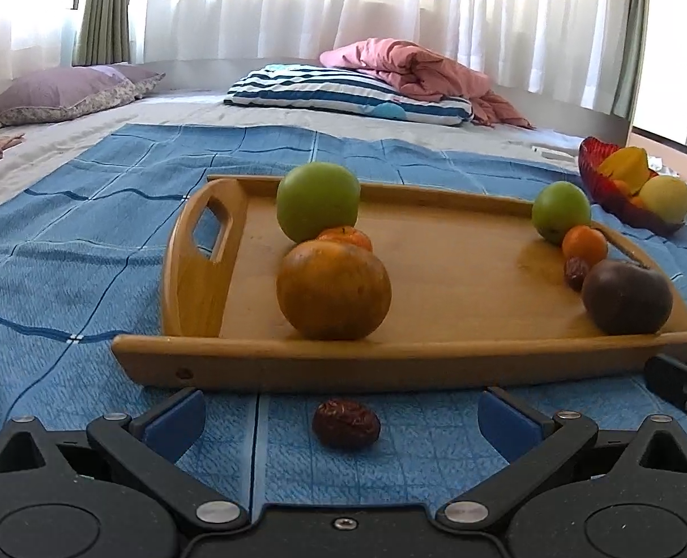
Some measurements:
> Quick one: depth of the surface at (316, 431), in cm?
15 centimetres
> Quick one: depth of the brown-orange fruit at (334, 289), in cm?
18 centimetres
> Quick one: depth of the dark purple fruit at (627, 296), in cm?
21 centimetres
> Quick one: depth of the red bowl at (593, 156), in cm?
57 centimetres
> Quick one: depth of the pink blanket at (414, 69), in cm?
108 centimetres
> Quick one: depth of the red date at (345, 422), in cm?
15 centimetres
